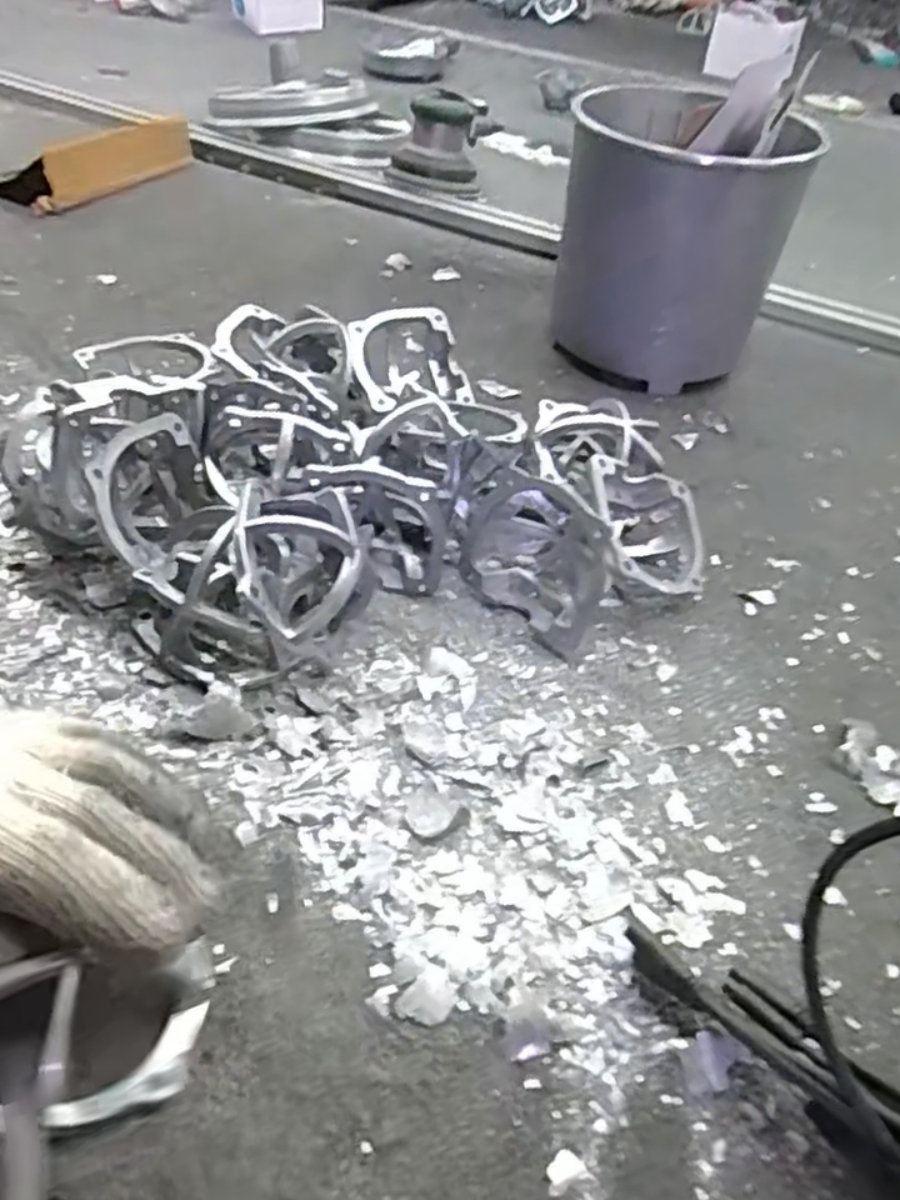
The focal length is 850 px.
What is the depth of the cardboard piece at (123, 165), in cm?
88.8
